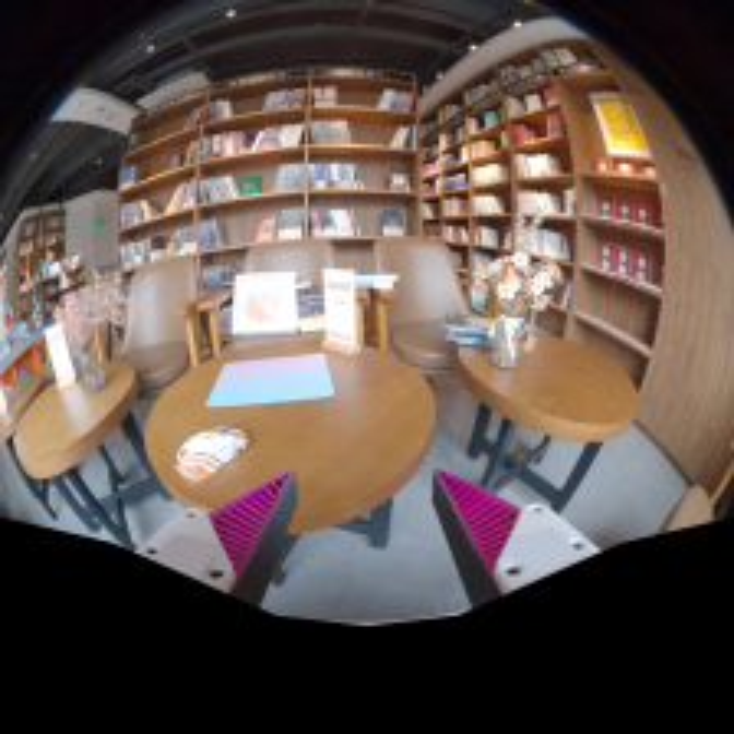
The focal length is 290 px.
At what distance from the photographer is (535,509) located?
9.2 cm

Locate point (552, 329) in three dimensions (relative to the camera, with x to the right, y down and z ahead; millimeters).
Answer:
(1589, -315, 2084)

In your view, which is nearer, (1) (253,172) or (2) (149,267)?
(2) (149,267)

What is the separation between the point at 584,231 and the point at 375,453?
206.4 cm

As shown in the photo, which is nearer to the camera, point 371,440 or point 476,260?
point 371,440

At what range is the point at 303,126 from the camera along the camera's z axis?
4.923 ft

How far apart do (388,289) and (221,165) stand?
1.887 meters

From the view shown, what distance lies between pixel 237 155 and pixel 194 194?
42.8 centimetres

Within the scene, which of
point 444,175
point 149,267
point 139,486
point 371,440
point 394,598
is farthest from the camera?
point 444,175

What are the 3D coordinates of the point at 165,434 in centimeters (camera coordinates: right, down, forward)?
(-36.1, 12.2, 40.8)

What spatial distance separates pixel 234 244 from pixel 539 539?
8.255ft

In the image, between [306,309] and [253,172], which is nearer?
[306,309]

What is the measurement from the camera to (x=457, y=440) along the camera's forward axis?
1.183 metres

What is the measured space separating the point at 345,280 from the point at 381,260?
0.707 metres

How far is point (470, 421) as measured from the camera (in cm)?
131.0

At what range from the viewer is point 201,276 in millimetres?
1884

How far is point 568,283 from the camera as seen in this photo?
1.704m

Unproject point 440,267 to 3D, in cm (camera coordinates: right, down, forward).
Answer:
(37.3, -50.3, 137.0)

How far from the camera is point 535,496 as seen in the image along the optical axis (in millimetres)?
812

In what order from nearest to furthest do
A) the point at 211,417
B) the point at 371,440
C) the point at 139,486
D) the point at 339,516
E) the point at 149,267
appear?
the point at 339,516
the point at 371,440
the point at 211,417
the point at 139,486
the point at 149,267

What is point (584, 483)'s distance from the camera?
0.834 metres

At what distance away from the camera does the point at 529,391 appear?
1.831 ft

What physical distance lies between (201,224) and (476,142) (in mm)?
2924
